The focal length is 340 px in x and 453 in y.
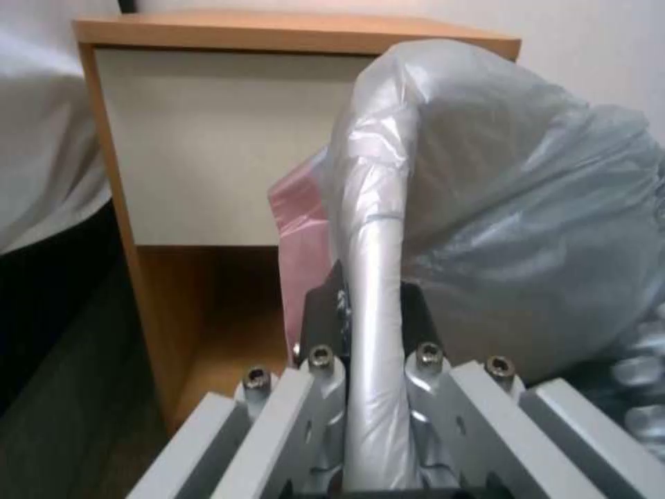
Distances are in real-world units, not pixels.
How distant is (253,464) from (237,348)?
542 mm

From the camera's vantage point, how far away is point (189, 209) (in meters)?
0.354

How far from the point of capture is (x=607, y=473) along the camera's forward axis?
0.212 ft

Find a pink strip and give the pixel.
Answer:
[305, 222]

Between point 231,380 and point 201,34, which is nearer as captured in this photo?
point 201,34

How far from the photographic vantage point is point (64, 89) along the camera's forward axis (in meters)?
0.355

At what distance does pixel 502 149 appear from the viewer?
14.4cm

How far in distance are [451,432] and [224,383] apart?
0.503 m

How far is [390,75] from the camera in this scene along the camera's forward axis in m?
0.129

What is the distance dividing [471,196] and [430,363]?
0.264 ft

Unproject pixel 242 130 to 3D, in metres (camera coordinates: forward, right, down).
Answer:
(0.326, -0.087, -0.091)

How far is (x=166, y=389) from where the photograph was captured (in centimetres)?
46.2

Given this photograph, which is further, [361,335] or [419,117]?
[419,117]

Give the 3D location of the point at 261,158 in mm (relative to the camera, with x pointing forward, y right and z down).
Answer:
(337, -71, -73)

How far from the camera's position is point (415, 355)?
0.317 ft

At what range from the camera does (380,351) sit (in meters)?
0.097

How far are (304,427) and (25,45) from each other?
40.9cm

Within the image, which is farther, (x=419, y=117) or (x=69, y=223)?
(x=69, y=223)
